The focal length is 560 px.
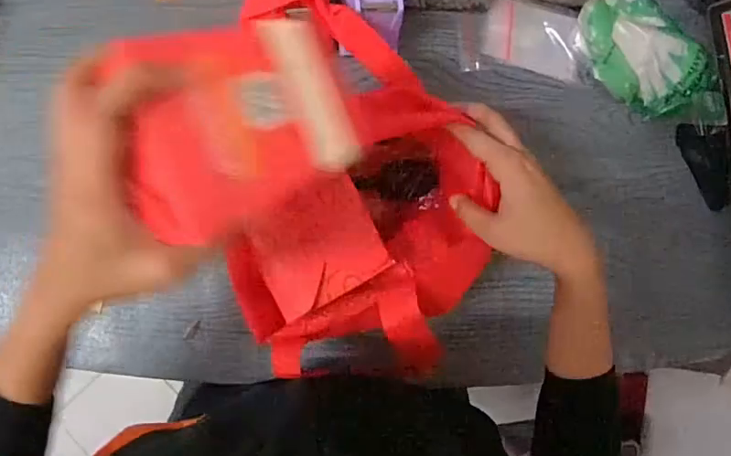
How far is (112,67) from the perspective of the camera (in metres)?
0.208

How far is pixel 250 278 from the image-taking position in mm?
413

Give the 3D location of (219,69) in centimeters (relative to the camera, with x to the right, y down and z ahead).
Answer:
(-6.2, -6.9, 23.1)

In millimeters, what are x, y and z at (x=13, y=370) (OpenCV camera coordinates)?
(-184, 84, 255)

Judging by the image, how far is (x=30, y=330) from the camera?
24.6cm

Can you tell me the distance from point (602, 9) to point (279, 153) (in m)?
0.475

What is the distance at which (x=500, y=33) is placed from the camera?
53.8 cm

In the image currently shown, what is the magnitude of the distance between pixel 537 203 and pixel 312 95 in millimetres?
171

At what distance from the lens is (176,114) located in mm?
217

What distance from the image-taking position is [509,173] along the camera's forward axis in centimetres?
36.2

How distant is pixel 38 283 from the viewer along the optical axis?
237 mm

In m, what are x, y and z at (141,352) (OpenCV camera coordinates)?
(-0.205, 0.123, 0.496)

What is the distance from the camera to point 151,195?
8.63 inches

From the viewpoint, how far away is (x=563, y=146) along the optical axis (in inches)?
20.70
